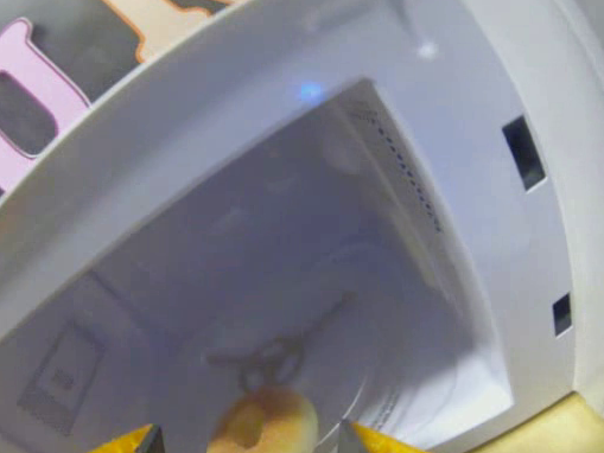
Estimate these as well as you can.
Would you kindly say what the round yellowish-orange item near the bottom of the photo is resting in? Inside an open microwave
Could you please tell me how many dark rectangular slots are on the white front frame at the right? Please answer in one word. Two
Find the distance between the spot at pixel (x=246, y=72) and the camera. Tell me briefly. Around 7.8 cm.
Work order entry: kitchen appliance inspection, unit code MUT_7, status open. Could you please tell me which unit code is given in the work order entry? MUT_7
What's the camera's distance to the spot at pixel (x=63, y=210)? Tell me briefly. 8.1 cm.
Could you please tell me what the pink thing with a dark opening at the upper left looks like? A pink handle-like shape
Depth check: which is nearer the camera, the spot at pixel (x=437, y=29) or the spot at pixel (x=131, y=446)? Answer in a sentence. The spot at pixel (x=437, y=29) is closer to the camera.
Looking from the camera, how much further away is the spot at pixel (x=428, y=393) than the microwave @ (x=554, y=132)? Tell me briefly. by 9.3 cm
